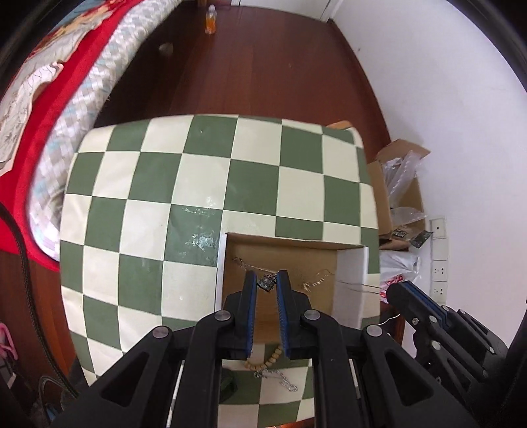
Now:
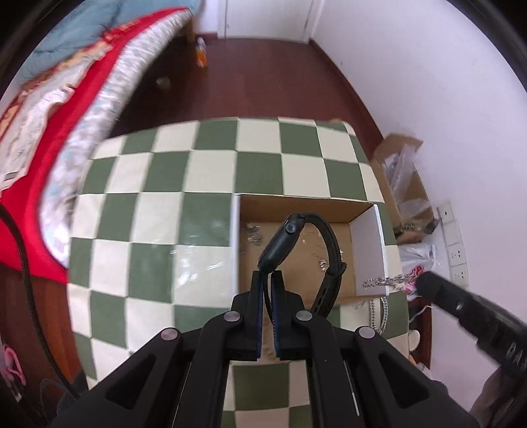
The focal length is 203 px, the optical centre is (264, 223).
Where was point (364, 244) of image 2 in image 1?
[347, 278]
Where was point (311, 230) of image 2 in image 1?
[299, 255]
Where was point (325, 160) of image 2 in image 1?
[325, 176]
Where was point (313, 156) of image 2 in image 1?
[313, 171]
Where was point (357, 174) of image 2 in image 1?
[355, 196]
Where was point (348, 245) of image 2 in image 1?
[332, 270]
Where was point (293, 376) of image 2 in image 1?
[264, 381]
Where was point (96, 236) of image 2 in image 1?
[85, 243]
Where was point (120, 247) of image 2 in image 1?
[110, 256]
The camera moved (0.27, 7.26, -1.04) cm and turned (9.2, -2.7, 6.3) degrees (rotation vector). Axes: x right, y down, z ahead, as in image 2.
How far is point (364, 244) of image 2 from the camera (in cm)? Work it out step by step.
Match in image 1: (347, 278)
Lens distortion: too large to triangulate
Depth ≈ 24.6 cm
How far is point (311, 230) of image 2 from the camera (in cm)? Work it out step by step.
Match in image 1: (299, 255)
Lens distortion: small
Without the rotation = (299, 255) rotated by (-9.2, 2.7, -6.3) degrees = (316, 285)
Parallax in y = 285 - 230 = 55 px
Pixels from centre = 285 - 223 = 62 px
Depth = (focal length · move down - pixels from centre · move ahead) / parallax = (203 · 7.26 - 62 · (-1.04)) / 55 = (1473.78 - (-64.48)) / 55 = 1538.26 / 55 = 28.0 cm
